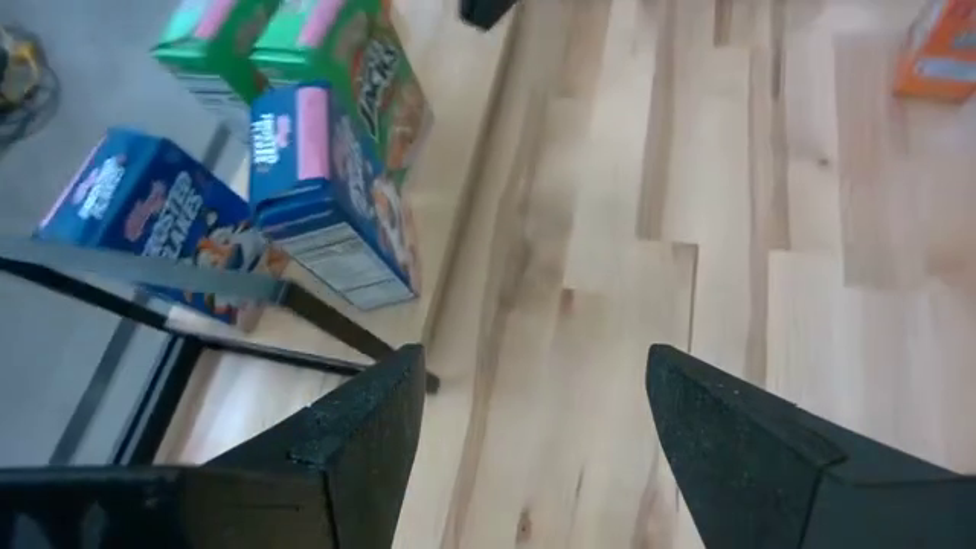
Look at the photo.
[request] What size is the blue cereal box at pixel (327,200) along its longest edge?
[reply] Around 13.4 cm
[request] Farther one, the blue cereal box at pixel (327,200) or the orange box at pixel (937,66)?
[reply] The orange box
